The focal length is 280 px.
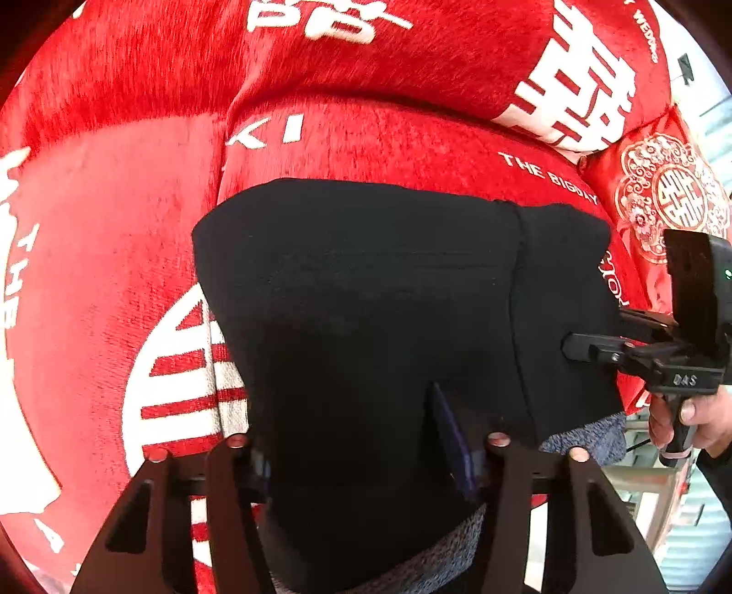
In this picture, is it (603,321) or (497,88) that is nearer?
(603,321)

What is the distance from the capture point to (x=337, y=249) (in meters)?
0.13

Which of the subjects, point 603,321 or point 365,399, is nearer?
point 365,399

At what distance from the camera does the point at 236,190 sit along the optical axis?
200mm

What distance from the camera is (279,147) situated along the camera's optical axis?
0.22 meters

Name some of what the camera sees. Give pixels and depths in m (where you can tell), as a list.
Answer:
- folded black fabric pants (366,293): 0.125 m
- red plush sofa cover (115,256)

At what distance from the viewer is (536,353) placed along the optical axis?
145 mm

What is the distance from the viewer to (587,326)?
166mm

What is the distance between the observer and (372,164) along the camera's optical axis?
22.9 cm

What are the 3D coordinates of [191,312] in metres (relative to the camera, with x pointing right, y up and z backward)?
(-0.115, -0.001, -0.159)

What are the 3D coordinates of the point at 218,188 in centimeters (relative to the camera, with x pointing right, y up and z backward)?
(-12.7, 10.5, -20.0)

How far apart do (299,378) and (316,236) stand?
0.212 feet

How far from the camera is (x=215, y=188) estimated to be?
0.20 metres

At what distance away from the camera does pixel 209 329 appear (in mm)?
161

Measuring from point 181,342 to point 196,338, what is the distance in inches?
0.44

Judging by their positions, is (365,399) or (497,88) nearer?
(365,399)

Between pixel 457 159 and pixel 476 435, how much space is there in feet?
0.93

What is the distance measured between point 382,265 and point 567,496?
0.12 m
